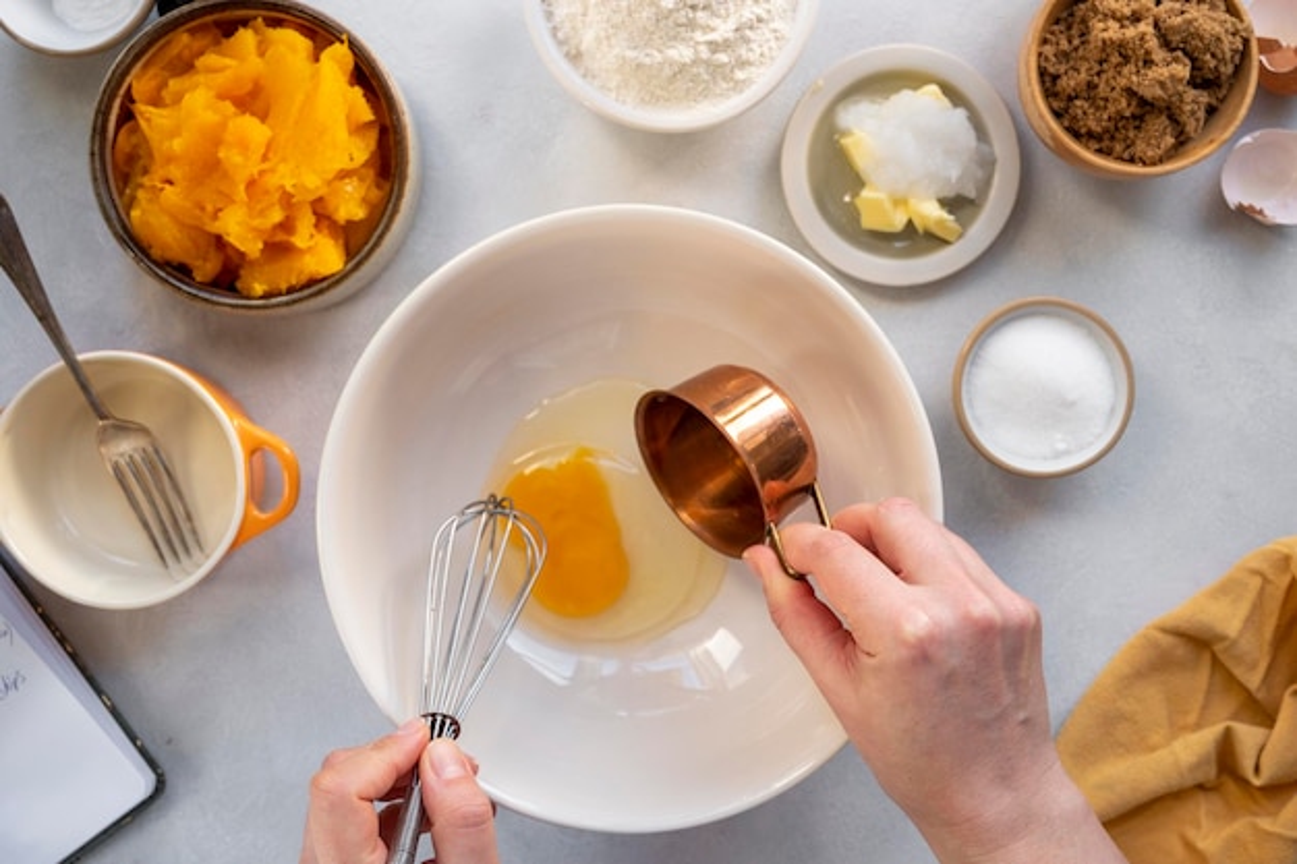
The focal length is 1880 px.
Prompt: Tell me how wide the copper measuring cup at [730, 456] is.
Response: 6.3 cm

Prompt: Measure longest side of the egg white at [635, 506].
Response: 10.9 cm

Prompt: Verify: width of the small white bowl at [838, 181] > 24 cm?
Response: no

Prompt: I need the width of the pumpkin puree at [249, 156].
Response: 11.1 cm

